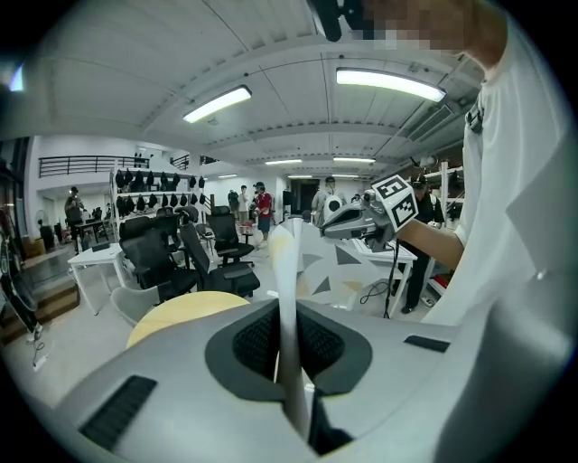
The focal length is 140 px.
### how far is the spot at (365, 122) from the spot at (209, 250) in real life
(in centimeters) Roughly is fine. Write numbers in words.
four hundred fifty-eight centimetres

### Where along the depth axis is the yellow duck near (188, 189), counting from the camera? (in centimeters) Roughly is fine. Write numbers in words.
no yellow duck in this image

